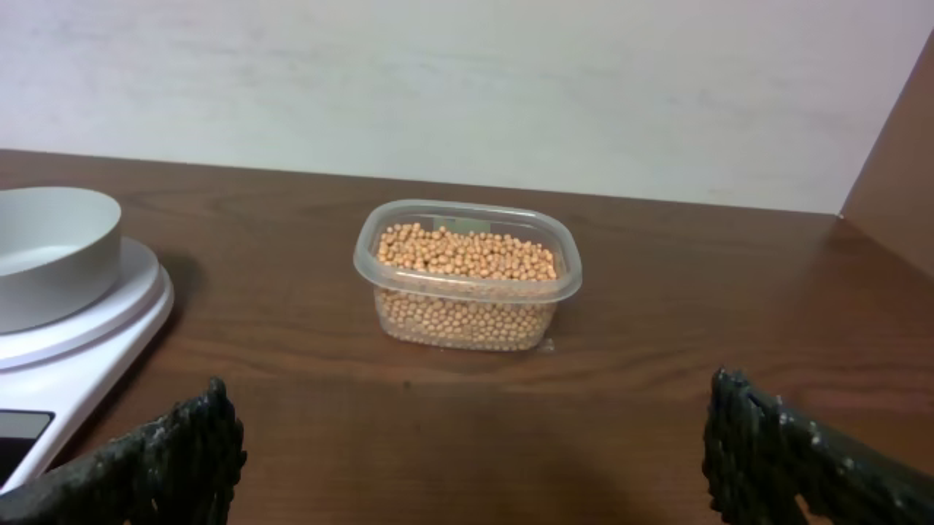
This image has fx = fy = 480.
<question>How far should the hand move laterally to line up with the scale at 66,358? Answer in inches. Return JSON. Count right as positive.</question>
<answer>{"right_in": -9.5}</answer>
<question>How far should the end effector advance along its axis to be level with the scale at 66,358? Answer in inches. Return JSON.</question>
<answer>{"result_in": 6.4}</answer>
